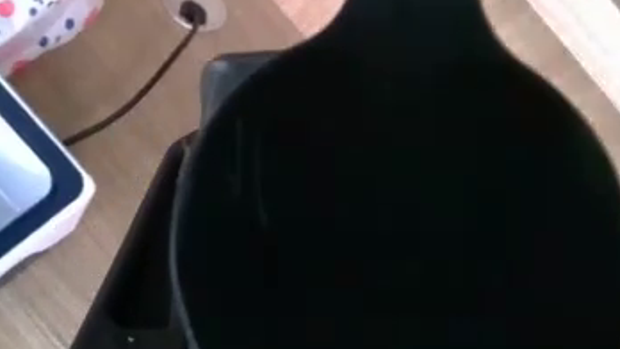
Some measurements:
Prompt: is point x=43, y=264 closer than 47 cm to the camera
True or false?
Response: True

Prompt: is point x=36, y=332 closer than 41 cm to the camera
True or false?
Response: True

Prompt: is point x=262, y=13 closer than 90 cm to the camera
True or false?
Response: True

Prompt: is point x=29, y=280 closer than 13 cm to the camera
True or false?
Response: False

